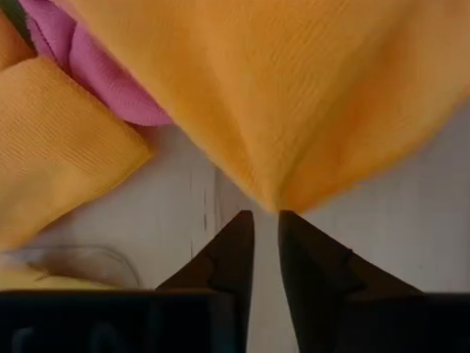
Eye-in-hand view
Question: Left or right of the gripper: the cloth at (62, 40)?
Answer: Left.

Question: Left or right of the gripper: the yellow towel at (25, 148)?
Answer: Left.

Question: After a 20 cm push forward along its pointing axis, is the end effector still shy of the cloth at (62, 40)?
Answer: No.

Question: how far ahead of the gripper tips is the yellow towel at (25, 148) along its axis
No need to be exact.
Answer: 0.07 m.

